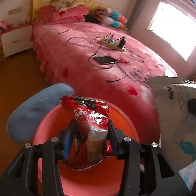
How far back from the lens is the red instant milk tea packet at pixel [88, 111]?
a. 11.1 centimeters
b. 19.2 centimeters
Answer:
a.
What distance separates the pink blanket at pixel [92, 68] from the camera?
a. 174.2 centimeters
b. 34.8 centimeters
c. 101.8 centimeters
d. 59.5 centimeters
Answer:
b.
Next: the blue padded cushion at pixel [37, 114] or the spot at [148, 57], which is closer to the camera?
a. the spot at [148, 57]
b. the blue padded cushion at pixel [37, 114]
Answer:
b.
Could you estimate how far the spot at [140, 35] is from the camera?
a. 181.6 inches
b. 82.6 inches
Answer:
b.
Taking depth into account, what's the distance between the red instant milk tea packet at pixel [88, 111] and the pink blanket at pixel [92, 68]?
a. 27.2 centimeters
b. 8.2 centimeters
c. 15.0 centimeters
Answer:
a.
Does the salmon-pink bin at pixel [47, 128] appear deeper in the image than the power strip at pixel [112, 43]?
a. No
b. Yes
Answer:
a.
